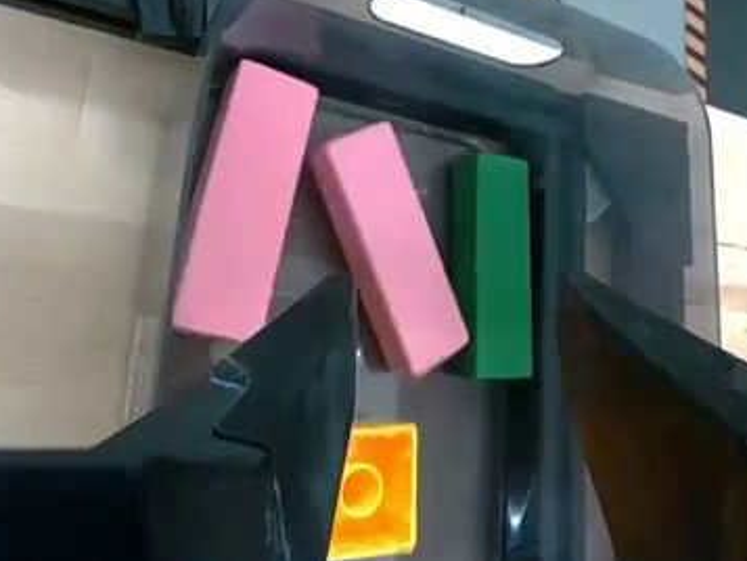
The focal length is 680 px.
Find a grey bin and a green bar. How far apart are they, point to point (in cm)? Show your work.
Grey bin: at (620, 135), depth ≈ 25.4 cm
Green bar: at (488, 264), depth ≈ 22.2 cm
Offset across the image ≈ 7.0 cm
Depth offset = 25.4 - 22.2 = 3.2 cm
Total distance = √(offset across the image² + depth offset²) = √(7.0² + 3.2²) = 7.7 cm
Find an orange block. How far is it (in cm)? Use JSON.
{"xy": [367, 488], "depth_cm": 18.4}
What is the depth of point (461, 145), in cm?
23.8
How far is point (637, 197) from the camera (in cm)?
25.6
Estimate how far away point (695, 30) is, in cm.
174.1
